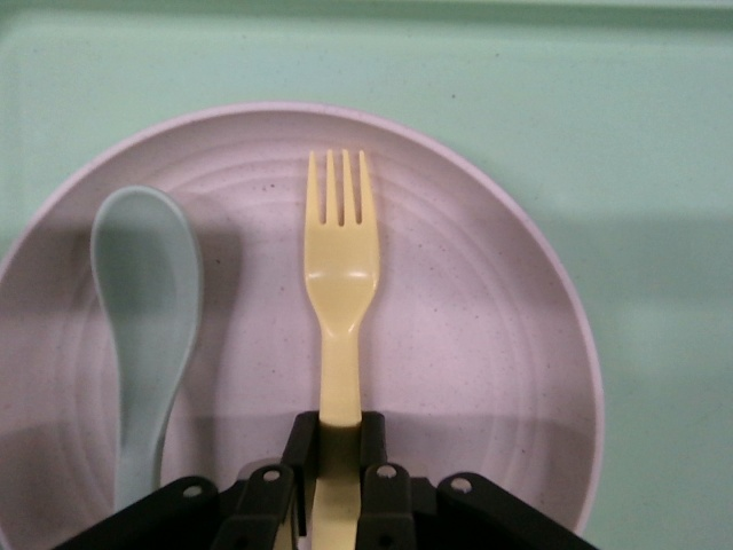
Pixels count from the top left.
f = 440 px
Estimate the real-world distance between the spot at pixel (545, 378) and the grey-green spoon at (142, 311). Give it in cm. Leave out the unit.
13.4
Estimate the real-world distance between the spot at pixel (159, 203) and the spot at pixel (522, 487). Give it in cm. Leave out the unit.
15.3
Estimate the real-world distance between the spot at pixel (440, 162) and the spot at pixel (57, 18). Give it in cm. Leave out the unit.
14.2
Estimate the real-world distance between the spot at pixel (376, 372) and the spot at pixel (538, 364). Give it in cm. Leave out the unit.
5.6
